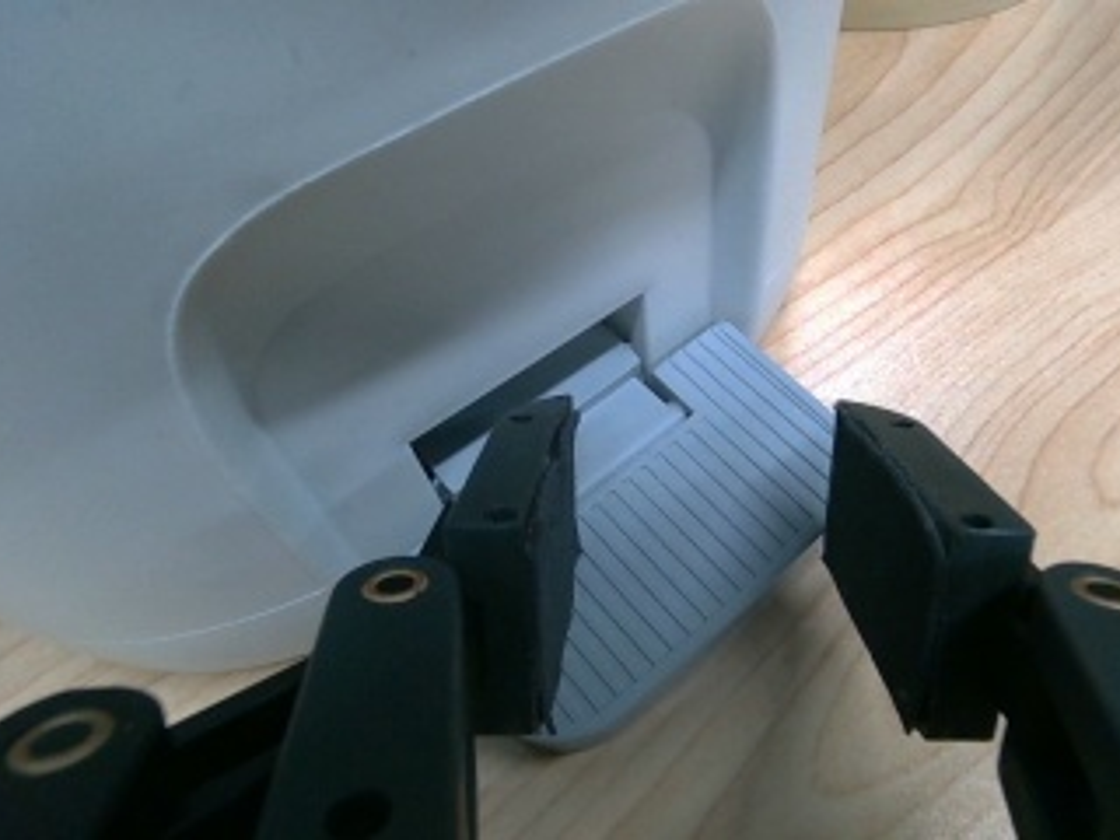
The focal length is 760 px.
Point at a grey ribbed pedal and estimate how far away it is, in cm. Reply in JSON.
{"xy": [705, 516], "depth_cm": 9.9}
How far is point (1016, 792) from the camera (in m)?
0.065
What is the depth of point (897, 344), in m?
0.146
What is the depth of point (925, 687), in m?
0.072
